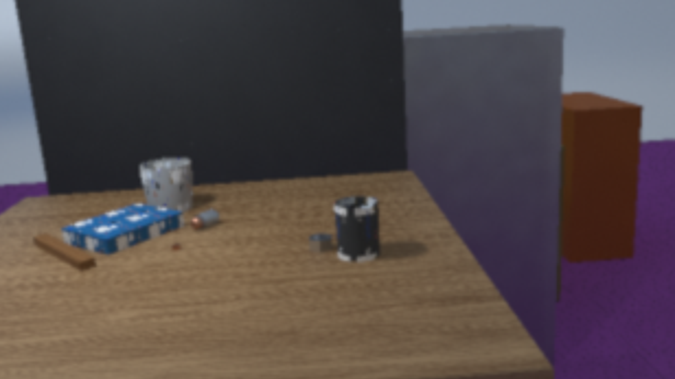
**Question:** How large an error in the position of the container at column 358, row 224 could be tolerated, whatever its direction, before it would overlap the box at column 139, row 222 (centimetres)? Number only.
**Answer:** 30.0

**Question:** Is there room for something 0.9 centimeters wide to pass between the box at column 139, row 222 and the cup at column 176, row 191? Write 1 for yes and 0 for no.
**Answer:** 1

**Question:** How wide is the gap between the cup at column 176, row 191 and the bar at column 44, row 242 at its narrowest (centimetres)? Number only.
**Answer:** 17.5

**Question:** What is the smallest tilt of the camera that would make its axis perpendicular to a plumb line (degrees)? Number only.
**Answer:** 15

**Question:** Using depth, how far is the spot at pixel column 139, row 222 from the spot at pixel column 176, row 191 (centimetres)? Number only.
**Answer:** 12.3

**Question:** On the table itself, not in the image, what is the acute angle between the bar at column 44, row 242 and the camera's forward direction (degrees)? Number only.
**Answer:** 44

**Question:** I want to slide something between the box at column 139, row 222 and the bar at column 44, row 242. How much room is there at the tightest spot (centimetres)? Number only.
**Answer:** 1.1

